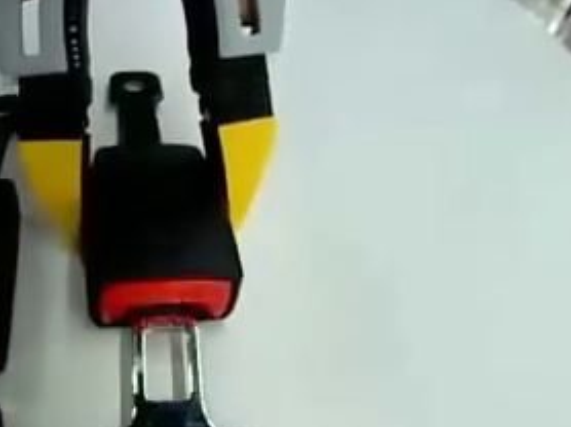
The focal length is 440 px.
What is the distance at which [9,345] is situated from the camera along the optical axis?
0.120 metres

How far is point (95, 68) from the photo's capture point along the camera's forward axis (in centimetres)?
24.7

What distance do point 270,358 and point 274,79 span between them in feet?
0.635

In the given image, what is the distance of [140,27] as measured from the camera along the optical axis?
0.296 m

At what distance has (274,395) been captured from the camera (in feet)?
0.495

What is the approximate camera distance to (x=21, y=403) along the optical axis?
118mm

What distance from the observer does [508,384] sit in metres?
0.191

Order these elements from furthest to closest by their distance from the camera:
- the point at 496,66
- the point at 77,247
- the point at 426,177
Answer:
the point at 496,66
the point at 426,177
the point at 77,247

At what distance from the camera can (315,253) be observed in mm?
199

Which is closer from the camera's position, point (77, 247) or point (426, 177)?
point (77, 247)

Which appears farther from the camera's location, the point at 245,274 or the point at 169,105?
the point at 169,105

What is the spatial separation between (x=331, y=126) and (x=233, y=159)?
0.121 m

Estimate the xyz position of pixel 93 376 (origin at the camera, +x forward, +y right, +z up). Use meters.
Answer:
(0.133, -0.065, -0.056)

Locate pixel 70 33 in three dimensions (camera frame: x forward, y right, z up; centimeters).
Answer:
(12.5, -6.6, 6.4)

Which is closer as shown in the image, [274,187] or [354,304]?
[354,304]

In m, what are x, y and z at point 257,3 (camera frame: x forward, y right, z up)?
(0.144, -0.005, 0.075)

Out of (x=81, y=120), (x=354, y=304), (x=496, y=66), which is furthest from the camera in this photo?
(x=496, y=66)

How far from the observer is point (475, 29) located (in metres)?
0.586

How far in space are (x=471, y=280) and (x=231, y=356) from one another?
0.144 metres

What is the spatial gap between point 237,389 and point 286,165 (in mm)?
123

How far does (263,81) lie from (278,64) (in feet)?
0.513

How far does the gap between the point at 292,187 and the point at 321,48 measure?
0.175 m

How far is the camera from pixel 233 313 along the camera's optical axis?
0.167 metres
